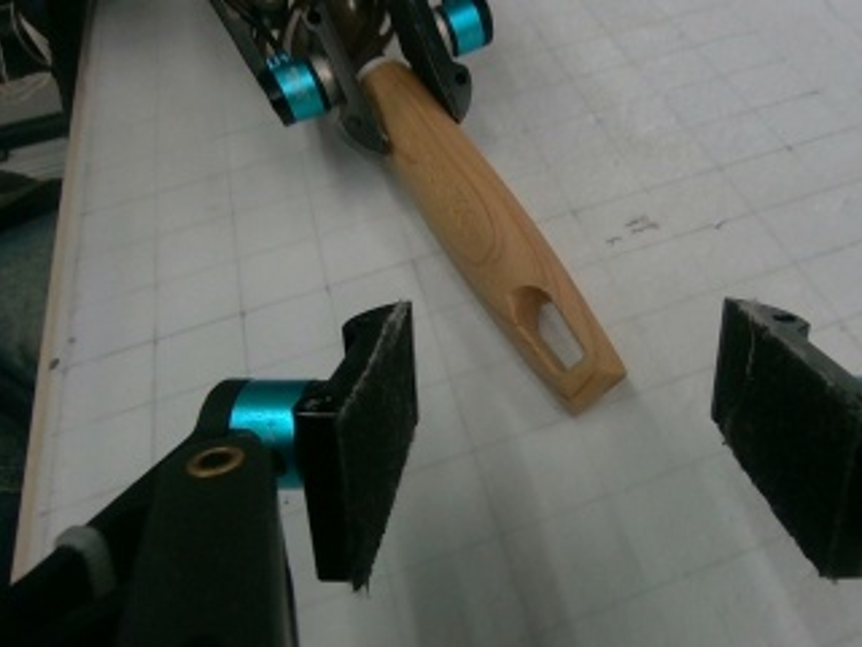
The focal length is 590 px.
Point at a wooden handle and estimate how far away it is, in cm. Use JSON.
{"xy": [499, 252], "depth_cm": 14.3}
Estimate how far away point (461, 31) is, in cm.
16.6
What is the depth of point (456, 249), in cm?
14.8
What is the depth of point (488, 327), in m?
0.15
